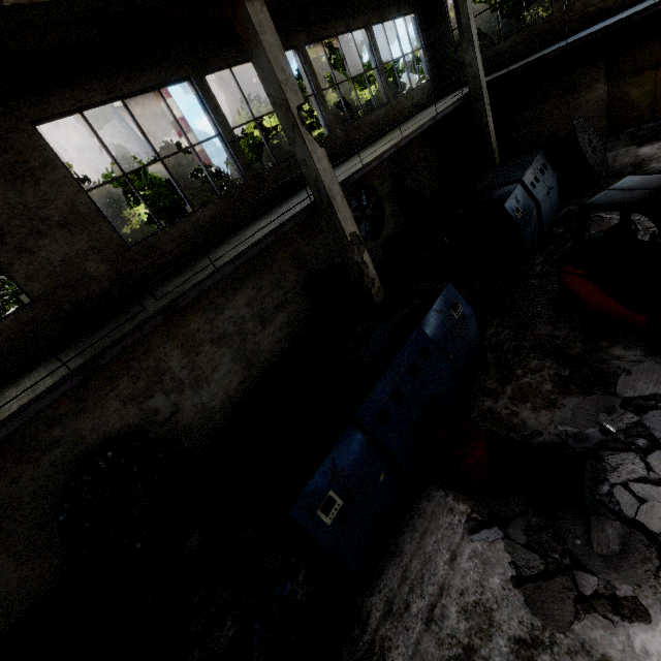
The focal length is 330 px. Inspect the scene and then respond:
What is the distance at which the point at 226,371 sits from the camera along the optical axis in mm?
9094

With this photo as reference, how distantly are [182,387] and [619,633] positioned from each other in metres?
8.43

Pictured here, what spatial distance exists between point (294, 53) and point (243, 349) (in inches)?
370

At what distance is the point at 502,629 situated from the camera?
3.72 metres

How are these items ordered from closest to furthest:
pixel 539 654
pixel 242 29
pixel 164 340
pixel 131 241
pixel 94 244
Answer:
pixel 539 654 → pixel 242 29 → pixel 94 244 → pixel 164 340 → pixel 131 241

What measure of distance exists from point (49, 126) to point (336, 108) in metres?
66.8

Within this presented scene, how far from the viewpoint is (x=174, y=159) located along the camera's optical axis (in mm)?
21656

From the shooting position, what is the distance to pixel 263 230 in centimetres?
727

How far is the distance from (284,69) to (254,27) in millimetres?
767

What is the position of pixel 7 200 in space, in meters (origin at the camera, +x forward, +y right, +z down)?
(5.95, -5.81, -2.33)

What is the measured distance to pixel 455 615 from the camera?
399 centimetres

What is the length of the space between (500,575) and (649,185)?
6208 mm

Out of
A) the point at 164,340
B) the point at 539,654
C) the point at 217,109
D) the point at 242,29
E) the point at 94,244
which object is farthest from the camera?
the point at 217,109

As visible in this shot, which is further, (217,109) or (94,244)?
(217,109)

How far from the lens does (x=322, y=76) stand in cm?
2527

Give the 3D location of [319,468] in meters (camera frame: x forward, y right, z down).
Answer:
(4.39, -0.14, 1.83)

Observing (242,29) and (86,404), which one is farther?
(86,404)

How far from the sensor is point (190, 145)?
8172mm

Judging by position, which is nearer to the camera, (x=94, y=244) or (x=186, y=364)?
(x=94, y=244)

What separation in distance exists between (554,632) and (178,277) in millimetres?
8139

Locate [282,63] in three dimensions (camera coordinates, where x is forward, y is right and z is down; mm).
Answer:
(6324, -919, -5109)

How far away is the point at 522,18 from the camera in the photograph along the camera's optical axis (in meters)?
15.7

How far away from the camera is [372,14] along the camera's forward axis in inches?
491
